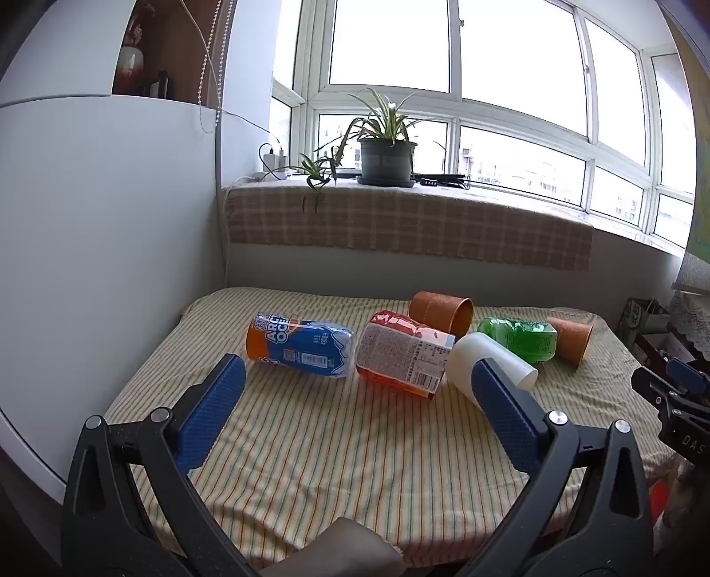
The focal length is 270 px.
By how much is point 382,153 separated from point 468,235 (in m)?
0.270

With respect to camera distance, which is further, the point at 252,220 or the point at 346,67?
the point at 346,67

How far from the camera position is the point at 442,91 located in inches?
39.91

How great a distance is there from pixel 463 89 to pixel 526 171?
53.1 centimetres

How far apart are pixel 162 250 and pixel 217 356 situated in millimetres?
237

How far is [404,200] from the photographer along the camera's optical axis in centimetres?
53.1

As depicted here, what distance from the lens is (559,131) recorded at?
3.224 ft

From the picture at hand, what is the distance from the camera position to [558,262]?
0.535 meters

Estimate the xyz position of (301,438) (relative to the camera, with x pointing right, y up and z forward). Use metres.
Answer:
(-0.053, -0.154, 0.233)

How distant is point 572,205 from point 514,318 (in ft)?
4.203

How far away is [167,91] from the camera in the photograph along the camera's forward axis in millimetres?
411

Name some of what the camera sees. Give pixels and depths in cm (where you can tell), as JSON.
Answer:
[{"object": "white cabinet", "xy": [102, 231]}, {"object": "potted plant", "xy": [386, 155], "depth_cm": 58.3}, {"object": "white cup", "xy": [487, 347], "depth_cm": 26.6}]

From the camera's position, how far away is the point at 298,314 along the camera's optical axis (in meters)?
0.436

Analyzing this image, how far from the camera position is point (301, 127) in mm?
1113

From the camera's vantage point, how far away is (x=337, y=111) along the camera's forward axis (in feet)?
3.615

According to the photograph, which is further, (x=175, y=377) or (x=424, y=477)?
(x=175, y=377)

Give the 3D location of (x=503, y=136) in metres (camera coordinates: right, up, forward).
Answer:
(0.739, 0.719, 1.085)

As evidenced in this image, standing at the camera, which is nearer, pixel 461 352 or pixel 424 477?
pixel 424 477
